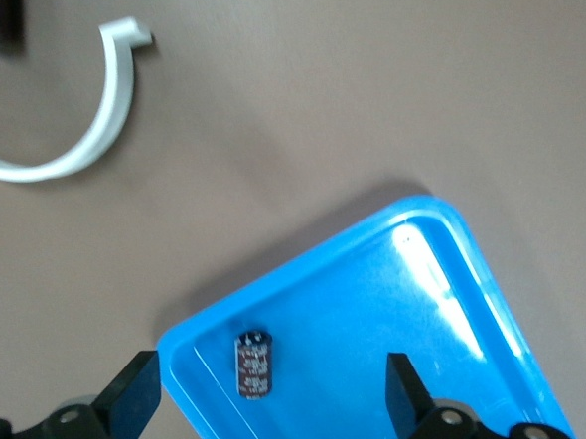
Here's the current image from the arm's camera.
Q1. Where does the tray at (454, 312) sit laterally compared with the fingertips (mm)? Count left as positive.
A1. -139

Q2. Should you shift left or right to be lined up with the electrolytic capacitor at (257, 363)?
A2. left

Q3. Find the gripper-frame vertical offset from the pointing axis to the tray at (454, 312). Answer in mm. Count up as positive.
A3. -21

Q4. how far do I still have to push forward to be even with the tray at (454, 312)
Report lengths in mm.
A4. 150

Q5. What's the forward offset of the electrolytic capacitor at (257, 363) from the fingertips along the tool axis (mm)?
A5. 129

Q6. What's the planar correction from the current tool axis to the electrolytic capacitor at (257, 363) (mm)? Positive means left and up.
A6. (20, -54)

